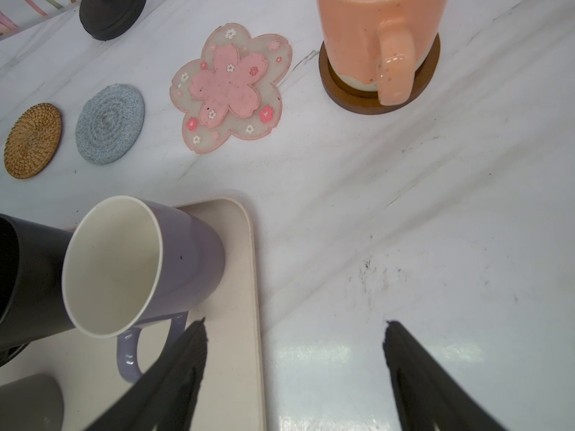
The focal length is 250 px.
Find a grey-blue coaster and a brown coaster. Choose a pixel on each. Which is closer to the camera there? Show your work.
Grey-blue coaster: pixel (110, 120), depth ≈ 32.0 cm
Brown coaster: pixel (33, 139), depth ≈ 35.8 cm
Depths: 32.0 < 35.8
Closer to the camera: grey-blue coaster
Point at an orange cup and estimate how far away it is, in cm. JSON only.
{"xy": [379, 19], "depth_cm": 14.9}
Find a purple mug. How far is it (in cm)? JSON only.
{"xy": [125, 282], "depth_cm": 21.5}
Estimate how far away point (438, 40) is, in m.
0.223
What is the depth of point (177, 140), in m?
0.292
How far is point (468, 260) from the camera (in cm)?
19.0
